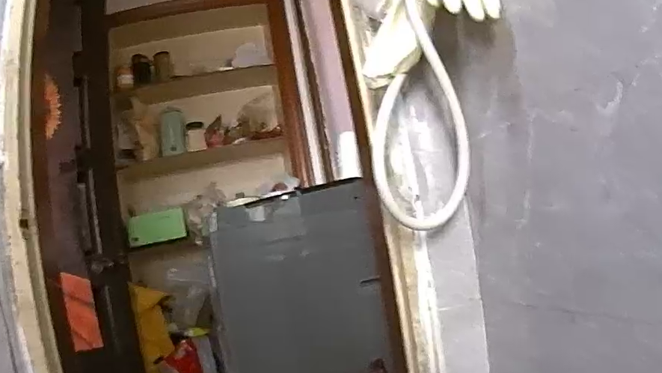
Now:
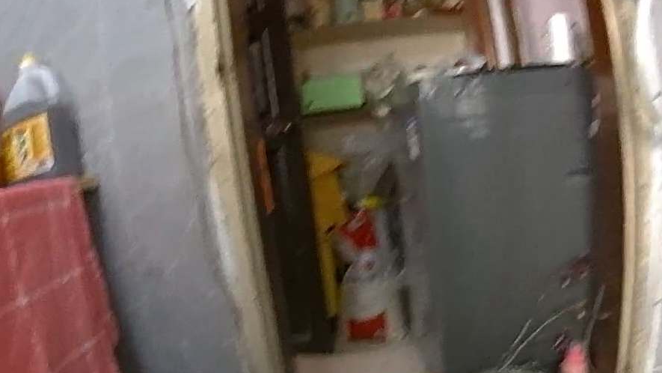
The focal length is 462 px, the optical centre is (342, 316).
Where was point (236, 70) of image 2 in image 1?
[37, 222]
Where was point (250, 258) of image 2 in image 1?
out of view
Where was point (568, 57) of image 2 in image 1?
[356, 172]
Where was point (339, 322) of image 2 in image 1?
out of view
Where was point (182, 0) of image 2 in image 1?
out of view
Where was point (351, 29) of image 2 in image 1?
[179, 160]
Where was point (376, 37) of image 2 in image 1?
[202, 166]
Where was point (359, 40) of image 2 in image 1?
[186, 171]
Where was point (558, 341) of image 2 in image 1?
out of view
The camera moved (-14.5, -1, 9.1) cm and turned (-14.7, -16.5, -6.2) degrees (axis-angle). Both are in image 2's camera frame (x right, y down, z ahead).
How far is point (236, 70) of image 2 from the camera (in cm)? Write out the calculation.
Same point in image 1: (37, 222)
Lens distortion: too large to triangulate
Depth by eye ~ 67.6 cm
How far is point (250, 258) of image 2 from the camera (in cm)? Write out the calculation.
Same point in image 1: out of view, so can't triangulate
Depth by eye ~ 74.5 cm
